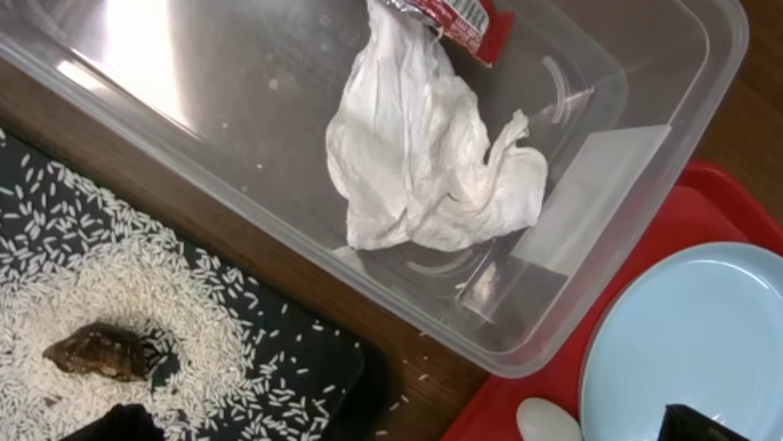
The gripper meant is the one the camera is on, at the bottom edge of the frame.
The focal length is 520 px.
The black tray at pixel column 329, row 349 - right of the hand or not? no
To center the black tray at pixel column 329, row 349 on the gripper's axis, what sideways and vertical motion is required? left by 0.045 m, down by 0.107 m
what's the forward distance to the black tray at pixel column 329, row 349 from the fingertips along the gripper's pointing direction 0.168 m
